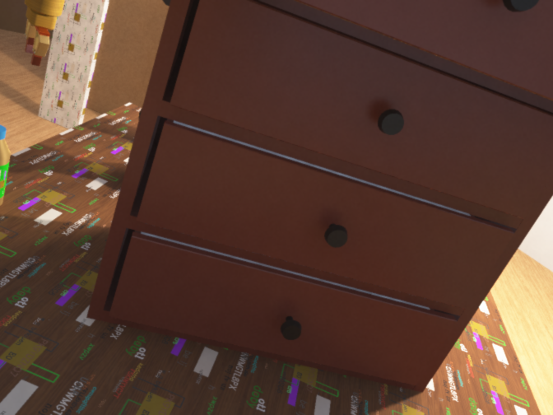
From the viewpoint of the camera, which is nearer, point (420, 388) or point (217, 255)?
point (217, 255)

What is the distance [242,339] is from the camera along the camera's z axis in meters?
0.70

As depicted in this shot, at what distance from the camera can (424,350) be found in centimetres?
74.5

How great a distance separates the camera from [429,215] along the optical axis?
0.64 metres

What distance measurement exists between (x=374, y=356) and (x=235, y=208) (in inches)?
12.15

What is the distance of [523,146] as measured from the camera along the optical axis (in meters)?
0.61

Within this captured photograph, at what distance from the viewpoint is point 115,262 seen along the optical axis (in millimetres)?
644

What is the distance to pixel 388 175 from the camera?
626 millimetres

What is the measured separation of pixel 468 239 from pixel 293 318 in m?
0.25

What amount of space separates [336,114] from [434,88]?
10.9 centimetres

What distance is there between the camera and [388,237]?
65.2 centimetres

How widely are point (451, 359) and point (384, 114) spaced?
0.54m

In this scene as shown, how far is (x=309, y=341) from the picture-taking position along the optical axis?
0.72 m

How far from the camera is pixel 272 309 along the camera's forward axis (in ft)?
2.25

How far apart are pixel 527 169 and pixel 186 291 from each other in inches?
17.32

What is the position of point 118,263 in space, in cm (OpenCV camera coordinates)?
(-23.4, 8.4, 77.3)

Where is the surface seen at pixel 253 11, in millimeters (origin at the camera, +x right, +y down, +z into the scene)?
(-22, -193, 515)

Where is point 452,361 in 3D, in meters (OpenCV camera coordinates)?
(0.301, 0.265, 0.904)

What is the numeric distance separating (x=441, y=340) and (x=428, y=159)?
0.28 metres

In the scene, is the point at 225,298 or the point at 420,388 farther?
the point at 420,388
